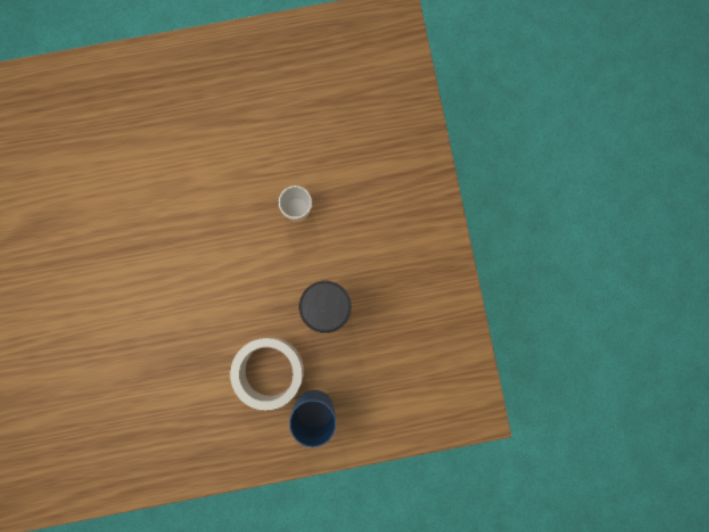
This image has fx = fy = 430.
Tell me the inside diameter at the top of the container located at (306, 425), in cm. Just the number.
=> 6
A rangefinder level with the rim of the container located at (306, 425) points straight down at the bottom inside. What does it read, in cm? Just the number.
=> 9
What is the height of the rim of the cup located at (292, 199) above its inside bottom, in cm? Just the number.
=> 4
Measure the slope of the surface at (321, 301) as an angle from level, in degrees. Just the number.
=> 0
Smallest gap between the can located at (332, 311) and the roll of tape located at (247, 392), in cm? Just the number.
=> 4
